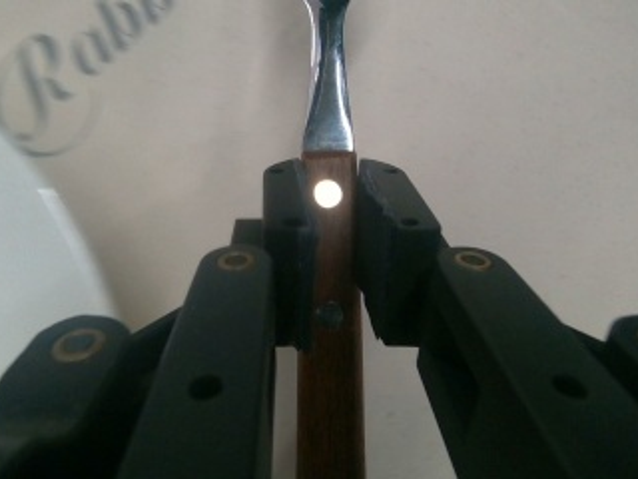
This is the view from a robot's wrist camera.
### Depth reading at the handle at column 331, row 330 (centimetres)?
~9.8 centimeters

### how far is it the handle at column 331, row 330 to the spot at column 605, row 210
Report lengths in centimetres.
~11.5 centimeters

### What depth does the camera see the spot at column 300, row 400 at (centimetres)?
~9.7 centimeters

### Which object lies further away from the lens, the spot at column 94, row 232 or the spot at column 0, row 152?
The spot at column 94, row 232

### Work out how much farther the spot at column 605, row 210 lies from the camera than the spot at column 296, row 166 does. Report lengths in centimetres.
~5.1 centimeters

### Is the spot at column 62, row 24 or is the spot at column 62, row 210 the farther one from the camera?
The spot at column 62, row 24

